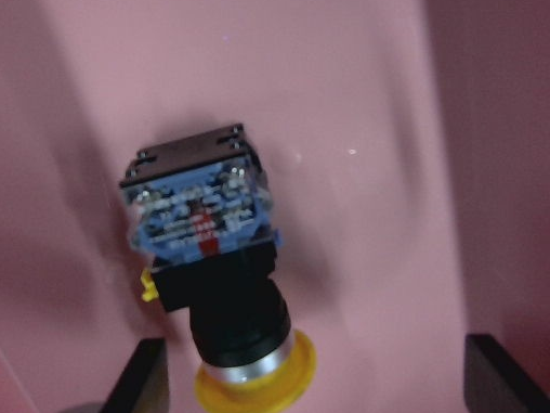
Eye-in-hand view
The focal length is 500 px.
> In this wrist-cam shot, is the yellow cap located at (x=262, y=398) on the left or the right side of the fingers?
Left.
